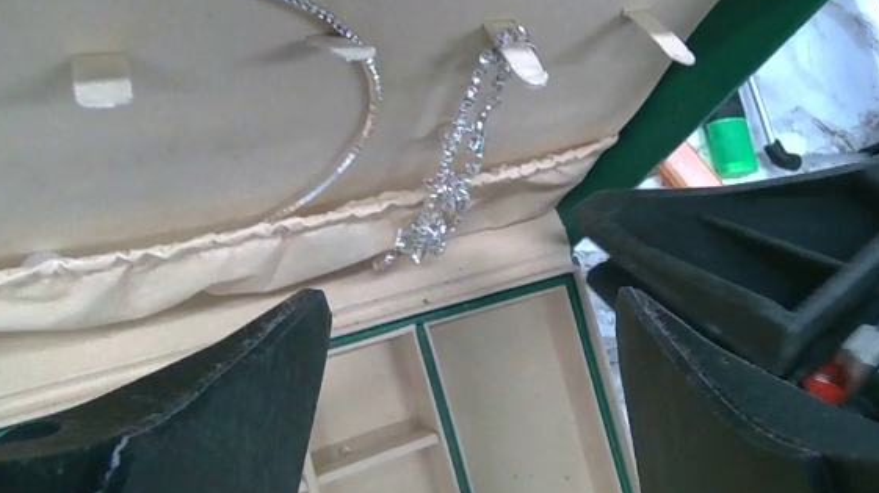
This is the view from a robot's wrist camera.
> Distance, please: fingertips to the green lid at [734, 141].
The fingertips are 28.5 centimetres from the green lid at [734, 141].
